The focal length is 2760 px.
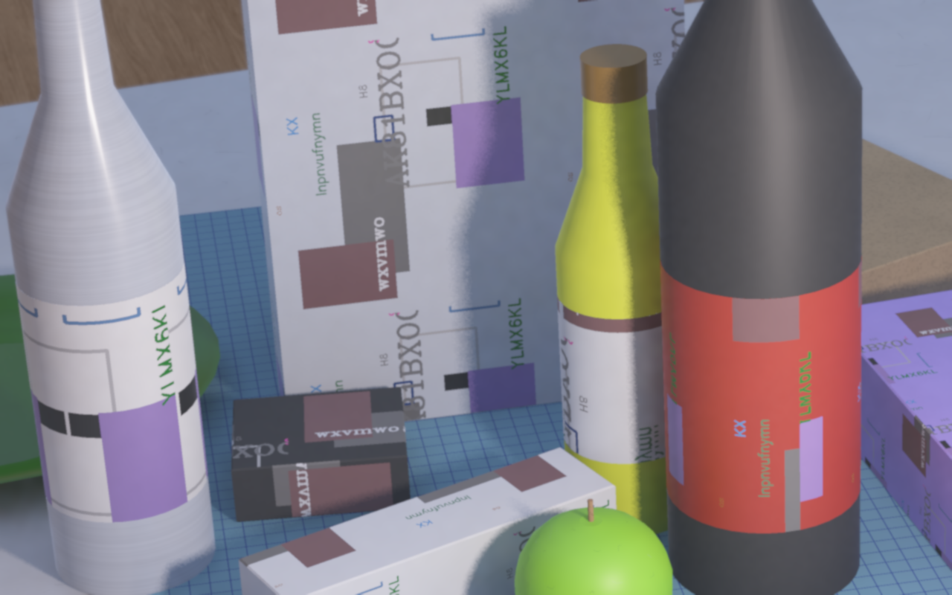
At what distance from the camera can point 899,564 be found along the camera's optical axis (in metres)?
1.270

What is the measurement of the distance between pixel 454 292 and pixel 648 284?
0.558ft

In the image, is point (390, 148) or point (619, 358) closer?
point (619, 358)

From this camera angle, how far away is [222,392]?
1.463 metres

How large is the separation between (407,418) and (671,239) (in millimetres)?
275

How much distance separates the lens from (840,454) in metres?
1.221

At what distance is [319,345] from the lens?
4.575 feet

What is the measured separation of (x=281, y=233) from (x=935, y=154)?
1.669ft

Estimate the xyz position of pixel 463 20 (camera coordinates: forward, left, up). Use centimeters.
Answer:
(133.4, 0.6, 13.4)

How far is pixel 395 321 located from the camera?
139.6cm

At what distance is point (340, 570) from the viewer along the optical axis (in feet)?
3.984

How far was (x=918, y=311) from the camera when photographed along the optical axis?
137.4 centimetres

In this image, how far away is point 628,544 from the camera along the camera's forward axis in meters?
1.184

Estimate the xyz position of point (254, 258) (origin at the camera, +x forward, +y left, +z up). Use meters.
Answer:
(1.615, 0.129, 0.023)

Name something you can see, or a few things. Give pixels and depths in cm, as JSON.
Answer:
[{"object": "box", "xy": [319, 454], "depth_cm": 133.4}]

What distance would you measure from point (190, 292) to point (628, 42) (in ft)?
1.145

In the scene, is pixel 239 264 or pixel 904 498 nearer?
pixel 904 498

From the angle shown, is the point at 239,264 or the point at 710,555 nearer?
the point at 710,555
